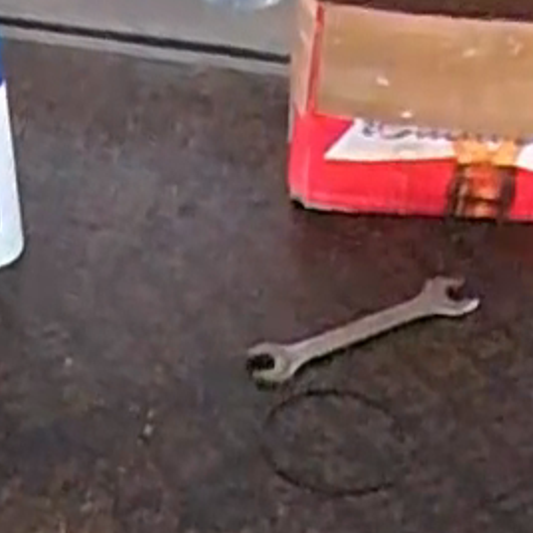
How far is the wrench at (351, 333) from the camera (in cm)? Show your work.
Edges: (253, 380), (478, 296)
True span across the view ≈ 20.3 cm
Span in the image = √((478 - 253)² + (380 - 296)²) = 240 px
Focal length ≈ 1160 px
Depth = focal length · true span / span in the image = 1160 · 20.3 / 240 = 98.1 cm
